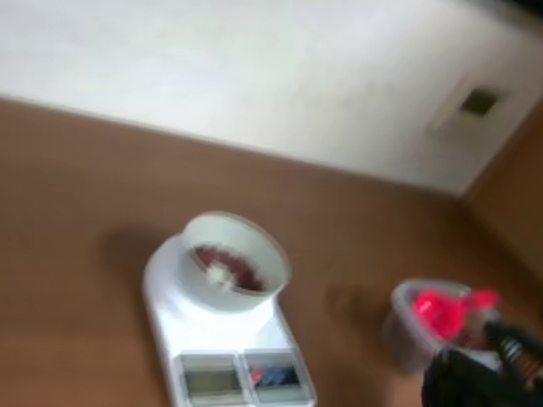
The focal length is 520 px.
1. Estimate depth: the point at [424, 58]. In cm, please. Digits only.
98.7
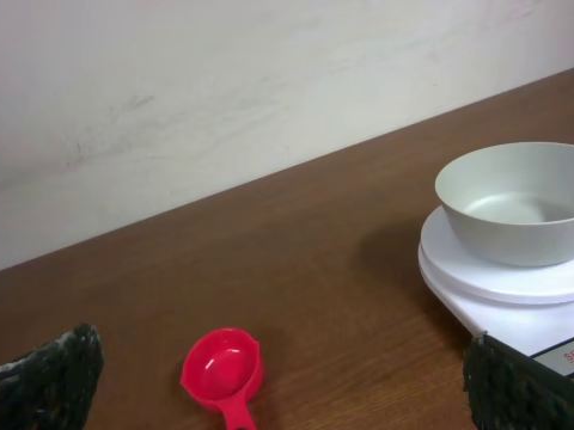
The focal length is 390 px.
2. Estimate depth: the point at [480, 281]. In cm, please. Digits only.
26.9
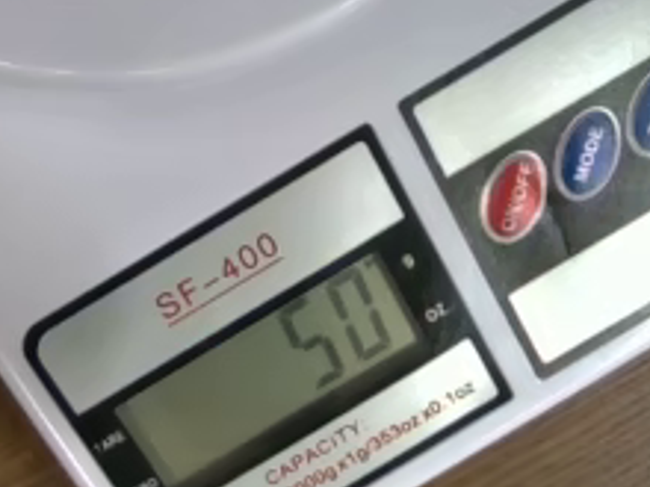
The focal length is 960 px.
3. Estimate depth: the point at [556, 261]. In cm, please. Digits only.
17.3
